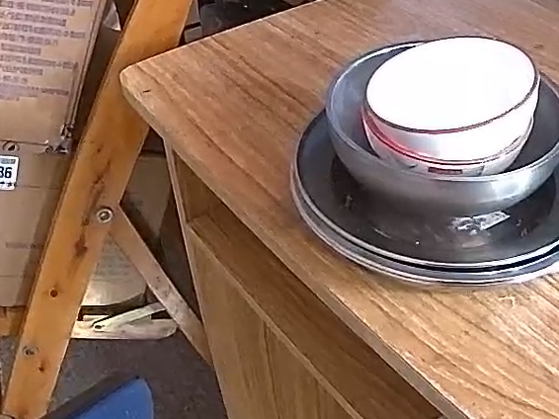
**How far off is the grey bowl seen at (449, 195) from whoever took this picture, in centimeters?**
34.0cm

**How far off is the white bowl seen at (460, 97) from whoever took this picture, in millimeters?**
357mm

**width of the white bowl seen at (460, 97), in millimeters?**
85mm

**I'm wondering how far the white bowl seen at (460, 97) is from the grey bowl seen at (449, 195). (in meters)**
0.051m

